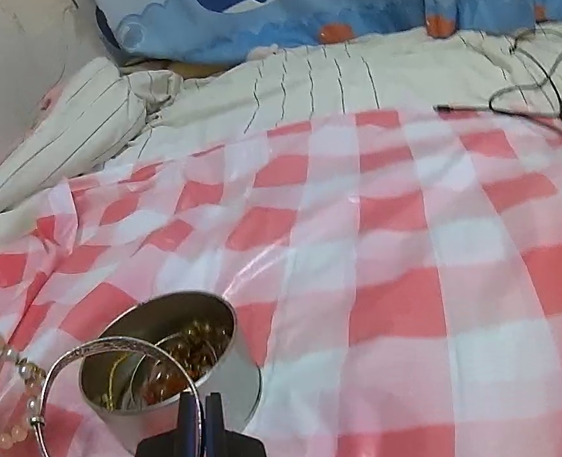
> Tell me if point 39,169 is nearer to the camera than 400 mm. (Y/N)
N
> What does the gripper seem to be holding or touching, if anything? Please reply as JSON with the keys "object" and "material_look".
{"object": "bangle-like ring", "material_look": "silvery metal"}
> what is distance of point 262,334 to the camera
Depth: 246 mm.
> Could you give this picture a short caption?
A metal cup of beaded jewelry sits on a red and white checked cloth spread over a bed.
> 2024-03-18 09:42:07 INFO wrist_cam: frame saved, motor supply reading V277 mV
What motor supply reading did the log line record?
V277 mV
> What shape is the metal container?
It is a round, open-topped cylinder.
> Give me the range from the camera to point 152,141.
The depth is 738 mm.
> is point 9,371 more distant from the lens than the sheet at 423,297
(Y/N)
Y
